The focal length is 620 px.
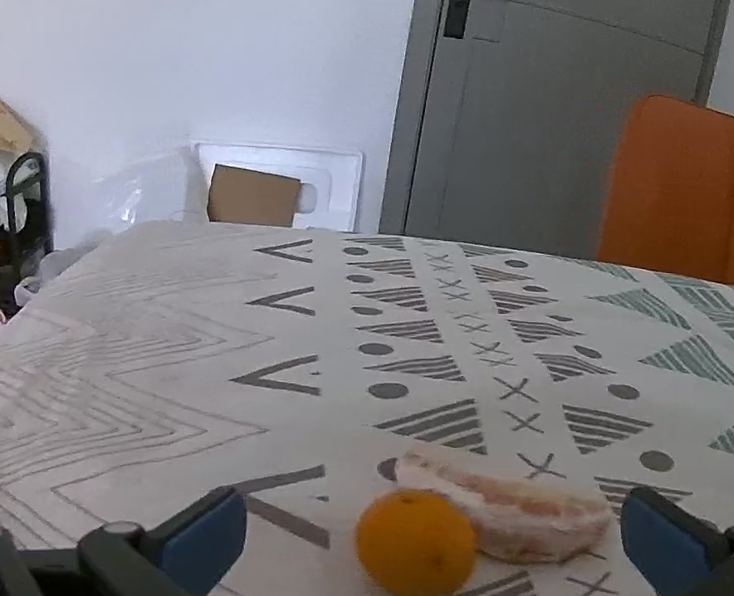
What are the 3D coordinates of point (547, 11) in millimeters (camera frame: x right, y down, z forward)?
(455, -771, 1465)

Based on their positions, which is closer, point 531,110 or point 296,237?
point 296,237

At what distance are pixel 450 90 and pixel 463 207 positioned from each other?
1.070 feet

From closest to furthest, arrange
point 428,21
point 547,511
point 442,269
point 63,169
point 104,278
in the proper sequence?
point 547,511 → point 104,278 → point 442,269 → point 428,21 → point 63,169

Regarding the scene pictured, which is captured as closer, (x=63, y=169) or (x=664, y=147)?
(x=664, y=147)

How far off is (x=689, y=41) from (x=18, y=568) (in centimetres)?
187.3

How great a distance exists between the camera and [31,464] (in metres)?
0.21

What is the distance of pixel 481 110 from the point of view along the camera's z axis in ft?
5.18

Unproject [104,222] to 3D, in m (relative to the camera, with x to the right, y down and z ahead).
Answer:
(-0.709, -0.212, 1.550)

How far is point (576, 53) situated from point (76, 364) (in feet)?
5.17

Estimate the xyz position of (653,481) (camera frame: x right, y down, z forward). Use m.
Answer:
(0.129, 0.082, 0.249)

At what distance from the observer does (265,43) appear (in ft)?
4.94

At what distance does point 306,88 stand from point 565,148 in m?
0.72

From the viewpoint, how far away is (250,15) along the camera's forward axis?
4.833ft

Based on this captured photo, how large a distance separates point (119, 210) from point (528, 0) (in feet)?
3.88

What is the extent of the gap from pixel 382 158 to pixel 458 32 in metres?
0.40

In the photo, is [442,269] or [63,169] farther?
[63,169]

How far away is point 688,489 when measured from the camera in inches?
9.64

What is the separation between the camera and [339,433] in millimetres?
255

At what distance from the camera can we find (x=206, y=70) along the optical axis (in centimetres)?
152.7

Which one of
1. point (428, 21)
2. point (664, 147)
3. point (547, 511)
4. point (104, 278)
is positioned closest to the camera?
point (547, 511)

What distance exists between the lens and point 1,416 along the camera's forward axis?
0.774 ft

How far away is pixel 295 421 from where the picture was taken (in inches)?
10.20
